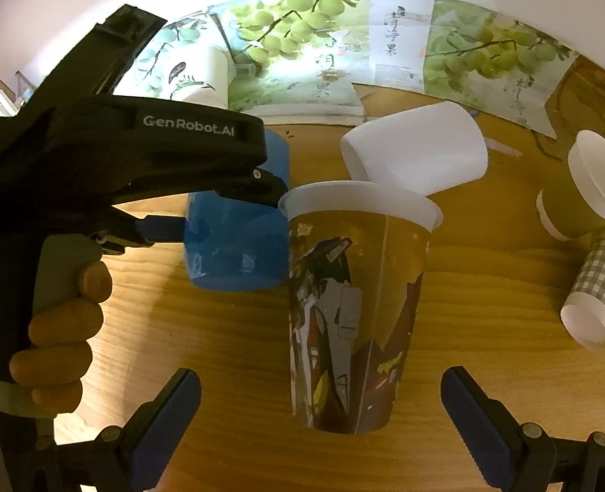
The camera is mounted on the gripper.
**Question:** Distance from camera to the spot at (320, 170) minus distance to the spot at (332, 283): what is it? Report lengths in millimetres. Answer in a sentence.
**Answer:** Seen from the camera, the spot at (320, 170) lies further off than the spot at (332, 283) by about 113 mm.

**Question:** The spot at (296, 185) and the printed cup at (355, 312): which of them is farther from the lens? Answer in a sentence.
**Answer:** Of the pair the spot at (296, 185) and the printed cup at (355, 312), the one farther out is the spot at (296, 185).

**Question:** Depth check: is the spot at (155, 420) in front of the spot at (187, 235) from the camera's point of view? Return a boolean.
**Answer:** true

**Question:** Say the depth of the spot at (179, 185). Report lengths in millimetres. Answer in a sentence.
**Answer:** The depth at the spot at (179, 185) is 117 mm.

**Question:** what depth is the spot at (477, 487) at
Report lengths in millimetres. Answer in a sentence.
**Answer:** The camera's distance to the spot at (477, 487) comes out to 121 mm.

